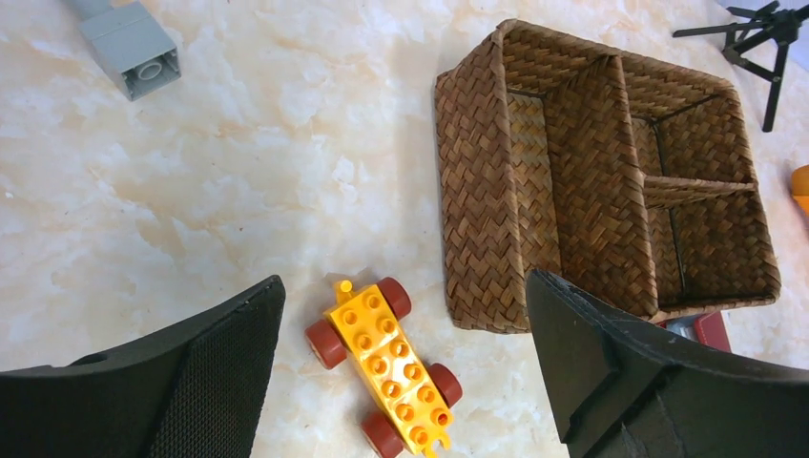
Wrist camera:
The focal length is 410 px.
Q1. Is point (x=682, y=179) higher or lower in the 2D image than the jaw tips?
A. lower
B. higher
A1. B

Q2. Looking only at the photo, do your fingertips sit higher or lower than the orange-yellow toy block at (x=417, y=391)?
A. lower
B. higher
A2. B

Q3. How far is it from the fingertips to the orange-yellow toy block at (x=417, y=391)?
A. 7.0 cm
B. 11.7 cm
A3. B

